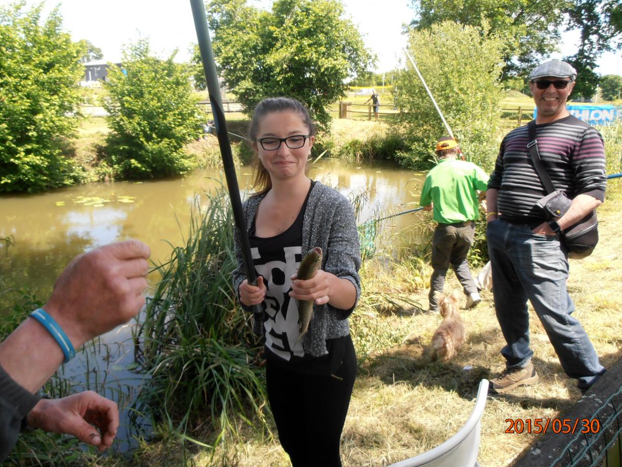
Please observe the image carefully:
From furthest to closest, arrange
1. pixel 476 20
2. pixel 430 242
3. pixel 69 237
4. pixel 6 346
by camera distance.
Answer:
pixel 476 20
pixel 69 237
pixel 430 242
pixel 6 346

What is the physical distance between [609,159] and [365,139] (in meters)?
13.1

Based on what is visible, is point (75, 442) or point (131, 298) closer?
point (131, 298)

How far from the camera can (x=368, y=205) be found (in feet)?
25.7

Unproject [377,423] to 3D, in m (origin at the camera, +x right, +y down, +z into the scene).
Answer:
(0.45, 1.29, 2.98)

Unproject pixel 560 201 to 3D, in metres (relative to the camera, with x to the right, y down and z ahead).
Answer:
(1.36, -0.18, 2.39)

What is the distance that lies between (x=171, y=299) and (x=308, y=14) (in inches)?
799

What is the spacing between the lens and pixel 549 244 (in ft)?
8.20

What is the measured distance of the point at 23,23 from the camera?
43.9 ft

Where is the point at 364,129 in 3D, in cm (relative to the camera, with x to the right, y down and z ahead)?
(271, -524, 2177)

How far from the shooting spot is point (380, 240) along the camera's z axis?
6.05 meters

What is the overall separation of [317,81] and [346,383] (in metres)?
21.2

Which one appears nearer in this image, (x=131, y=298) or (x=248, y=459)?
(x=131, y=298)

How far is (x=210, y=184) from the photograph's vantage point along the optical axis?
15833mm

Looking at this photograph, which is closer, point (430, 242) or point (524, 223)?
point (524, 223)

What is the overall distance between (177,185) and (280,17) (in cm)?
1053

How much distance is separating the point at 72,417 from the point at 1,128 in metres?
15.1

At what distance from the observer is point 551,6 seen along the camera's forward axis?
2939cm

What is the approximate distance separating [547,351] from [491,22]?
98.1 ft

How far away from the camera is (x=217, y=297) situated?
138 inches

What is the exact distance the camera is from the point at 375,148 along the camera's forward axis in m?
20.1

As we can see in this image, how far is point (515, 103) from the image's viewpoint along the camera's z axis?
36.6m

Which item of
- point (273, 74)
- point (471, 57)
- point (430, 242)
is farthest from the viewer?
point (273, 74)
